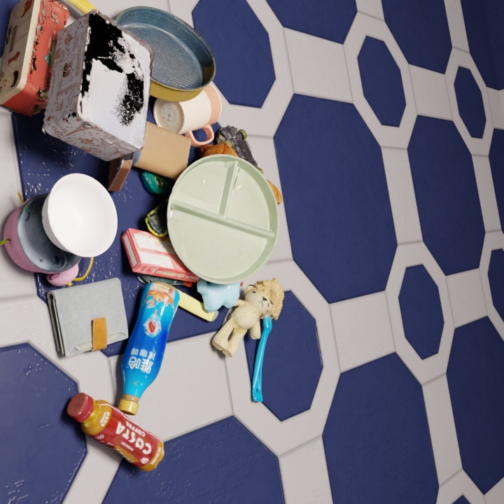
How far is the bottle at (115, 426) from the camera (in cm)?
98.7
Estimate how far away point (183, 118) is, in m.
1.15
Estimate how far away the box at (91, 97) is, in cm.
97.8
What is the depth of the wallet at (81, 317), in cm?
100.0
